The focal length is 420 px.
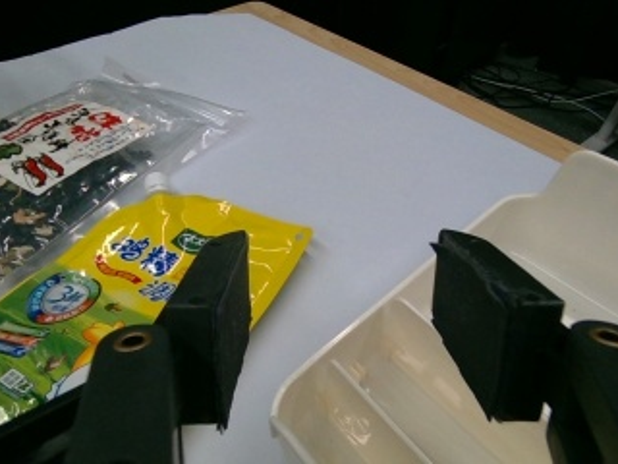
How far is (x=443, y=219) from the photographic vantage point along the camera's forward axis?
332mm

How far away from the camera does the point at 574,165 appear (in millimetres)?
245

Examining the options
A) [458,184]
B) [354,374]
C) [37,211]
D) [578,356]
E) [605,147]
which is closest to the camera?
[578,356]

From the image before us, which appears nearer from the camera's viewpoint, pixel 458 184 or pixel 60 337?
pixel 60 337

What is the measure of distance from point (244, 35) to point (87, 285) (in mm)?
415

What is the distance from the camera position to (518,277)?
76mm

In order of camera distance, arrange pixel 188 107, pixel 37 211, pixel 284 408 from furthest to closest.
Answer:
pixel 188 107, pixel 37 211, pixel 284 408

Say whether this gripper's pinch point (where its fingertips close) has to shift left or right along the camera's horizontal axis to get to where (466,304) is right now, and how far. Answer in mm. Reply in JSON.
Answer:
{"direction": "right", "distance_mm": 23}

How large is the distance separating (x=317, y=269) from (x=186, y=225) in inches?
4.04

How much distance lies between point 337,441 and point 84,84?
44.8 cm

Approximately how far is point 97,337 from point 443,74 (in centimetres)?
170.7

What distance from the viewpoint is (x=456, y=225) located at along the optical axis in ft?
1.077

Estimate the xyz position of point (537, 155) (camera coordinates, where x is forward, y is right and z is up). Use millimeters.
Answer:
(389, 213, 71)

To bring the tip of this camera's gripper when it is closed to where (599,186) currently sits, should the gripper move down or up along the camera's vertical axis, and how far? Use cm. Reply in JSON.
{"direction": "up", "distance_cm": 3.3}

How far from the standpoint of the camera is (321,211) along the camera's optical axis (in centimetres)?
33.6

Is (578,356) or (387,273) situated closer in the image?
(578,356)

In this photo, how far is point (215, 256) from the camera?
8.7 centimetres

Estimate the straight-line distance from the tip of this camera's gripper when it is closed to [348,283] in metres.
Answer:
0.181

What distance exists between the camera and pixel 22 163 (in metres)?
0.336

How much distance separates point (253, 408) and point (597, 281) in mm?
226

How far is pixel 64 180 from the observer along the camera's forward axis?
0.330m

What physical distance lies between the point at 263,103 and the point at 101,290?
0.263 metres

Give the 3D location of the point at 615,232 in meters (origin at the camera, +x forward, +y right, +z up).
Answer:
(0.247, 0.180, -0.001)

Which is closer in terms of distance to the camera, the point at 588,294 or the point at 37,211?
the point at 588,294

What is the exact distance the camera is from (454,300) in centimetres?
8.8

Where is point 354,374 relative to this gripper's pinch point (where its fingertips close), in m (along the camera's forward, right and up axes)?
(0.115, 0.016, -0.070)

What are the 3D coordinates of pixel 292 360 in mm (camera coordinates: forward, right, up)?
(250, -10, -77)
